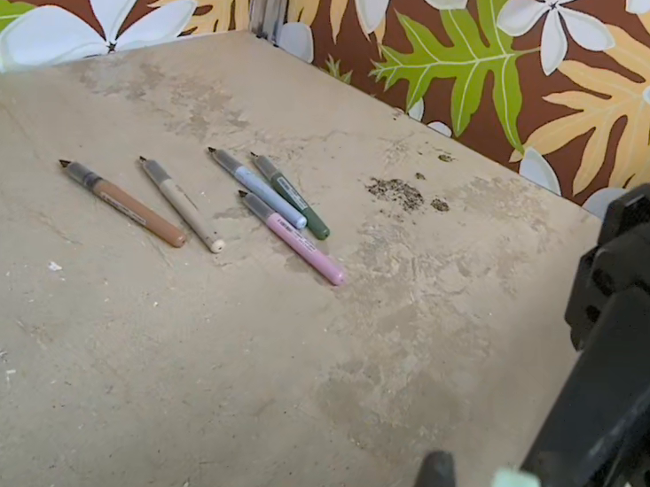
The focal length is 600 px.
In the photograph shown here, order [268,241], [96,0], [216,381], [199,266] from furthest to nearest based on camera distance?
1. [96,0]
2. [268,241]
3. [199,266]
4. [216,381]

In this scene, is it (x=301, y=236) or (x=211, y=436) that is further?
(x=301, y=236)

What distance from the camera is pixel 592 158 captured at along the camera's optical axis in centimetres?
66.7

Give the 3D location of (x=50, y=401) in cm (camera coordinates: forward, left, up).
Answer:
(36.7, 13.0, -7.1)

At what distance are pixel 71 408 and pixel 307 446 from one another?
0.120m

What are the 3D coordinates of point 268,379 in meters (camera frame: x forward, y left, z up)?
(0.395, 0.027, -0.073)

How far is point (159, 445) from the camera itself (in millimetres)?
355

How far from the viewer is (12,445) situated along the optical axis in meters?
0.348

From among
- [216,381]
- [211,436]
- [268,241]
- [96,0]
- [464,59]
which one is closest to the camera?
[211,436]

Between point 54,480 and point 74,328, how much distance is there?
0.091 metres

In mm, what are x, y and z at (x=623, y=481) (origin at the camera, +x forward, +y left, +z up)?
(155, -80, -60)

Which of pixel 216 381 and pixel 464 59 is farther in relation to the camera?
pixel 464 59

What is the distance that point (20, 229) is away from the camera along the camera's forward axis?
18.20 inches

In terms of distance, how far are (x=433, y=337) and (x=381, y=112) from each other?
1.121 ft

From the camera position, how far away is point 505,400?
405 mm

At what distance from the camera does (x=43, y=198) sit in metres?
0.489

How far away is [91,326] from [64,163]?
0.519 ft

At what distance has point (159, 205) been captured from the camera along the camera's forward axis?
0.503 meters

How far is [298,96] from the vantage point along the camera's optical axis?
699 mm

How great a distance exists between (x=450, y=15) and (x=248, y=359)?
0.492 metres

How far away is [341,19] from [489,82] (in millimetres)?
231

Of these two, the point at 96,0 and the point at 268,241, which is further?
the point at 96,0

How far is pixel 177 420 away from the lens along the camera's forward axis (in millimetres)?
366
